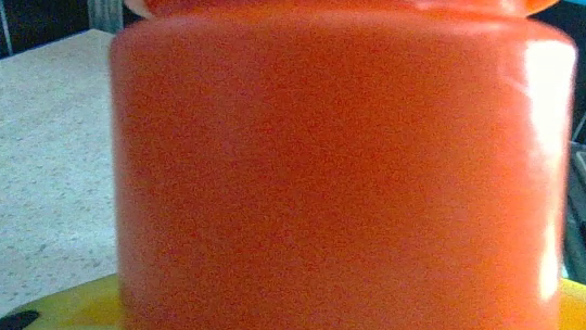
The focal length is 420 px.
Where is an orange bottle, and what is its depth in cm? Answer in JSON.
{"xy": [342, 98], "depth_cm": 4.4}
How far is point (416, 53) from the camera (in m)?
0.044
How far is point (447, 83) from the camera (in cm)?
4.5
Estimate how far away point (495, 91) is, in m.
0.046
